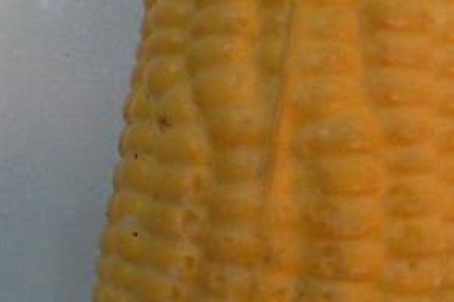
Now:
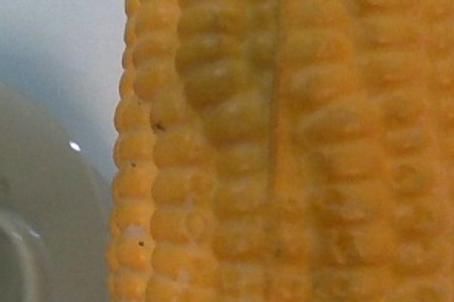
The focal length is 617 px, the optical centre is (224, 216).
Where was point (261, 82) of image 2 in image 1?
moved
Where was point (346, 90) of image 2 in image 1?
moved
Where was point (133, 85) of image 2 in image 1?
moved
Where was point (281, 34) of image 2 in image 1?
moved
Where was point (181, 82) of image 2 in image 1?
moved
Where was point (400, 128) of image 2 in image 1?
moved
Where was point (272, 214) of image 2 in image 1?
moved
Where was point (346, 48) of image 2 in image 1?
moved
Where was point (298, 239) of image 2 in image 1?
moved
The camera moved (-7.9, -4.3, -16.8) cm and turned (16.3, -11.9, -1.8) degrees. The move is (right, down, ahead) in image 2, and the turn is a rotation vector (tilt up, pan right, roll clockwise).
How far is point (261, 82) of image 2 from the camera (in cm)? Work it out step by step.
Match in image 1: it moved, so can't triangulate
Estimated depth ≈ 6.2 cm
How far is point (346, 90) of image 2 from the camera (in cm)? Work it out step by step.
Match in image 1: it moved, so can't triangulate
Estimated depth ≈ 6.1 cm
